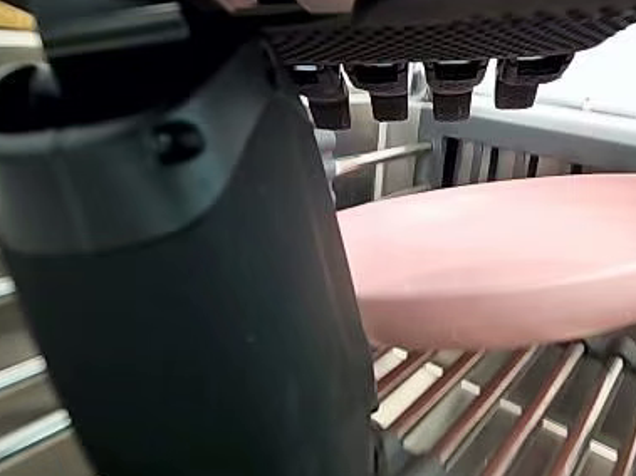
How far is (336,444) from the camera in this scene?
0.226 feet

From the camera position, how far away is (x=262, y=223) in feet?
0.184

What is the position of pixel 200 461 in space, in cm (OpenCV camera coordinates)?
(-1.2, 2.4, 6.0)

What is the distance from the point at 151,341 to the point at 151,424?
0.033 feet

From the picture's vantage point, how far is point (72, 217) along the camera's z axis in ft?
0.163

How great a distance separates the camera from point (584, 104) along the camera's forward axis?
40.2 centimetres

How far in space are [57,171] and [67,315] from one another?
1.4cm

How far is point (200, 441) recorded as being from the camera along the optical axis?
59 millimetres

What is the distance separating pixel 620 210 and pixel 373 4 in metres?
0.200

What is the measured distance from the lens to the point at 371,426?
0.274ft

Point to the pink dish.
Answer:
[573,245]

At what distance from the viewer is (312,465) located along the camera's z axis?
66 millimetres

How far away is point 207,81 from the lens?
0.171 ft

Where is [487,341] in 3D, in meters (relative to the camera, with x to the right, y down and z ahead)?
(0.039, 0.024, 0.114)

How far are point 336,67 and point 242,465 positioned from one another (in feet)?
0.234
